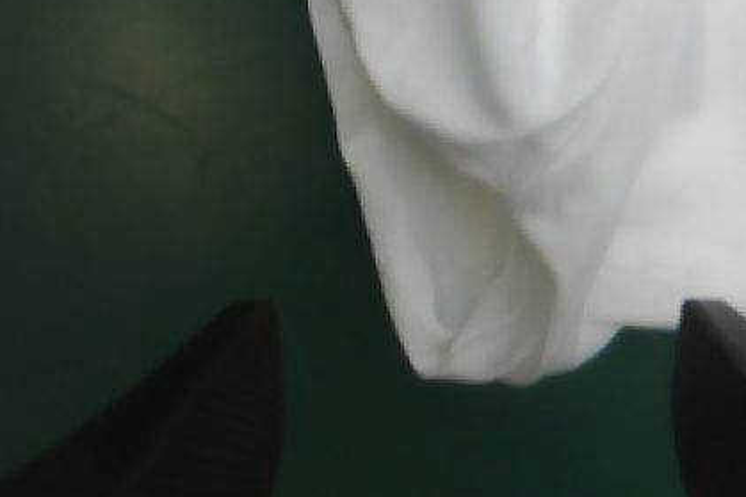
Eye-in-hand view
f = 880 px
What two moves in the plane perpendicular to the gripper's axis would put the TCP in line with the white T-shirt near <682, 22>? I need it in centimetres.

right by 4.3 cm / up by 2.7 cm

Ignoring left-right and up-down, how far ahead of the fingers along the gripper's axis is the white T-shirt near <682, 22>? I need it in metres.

0.082 m

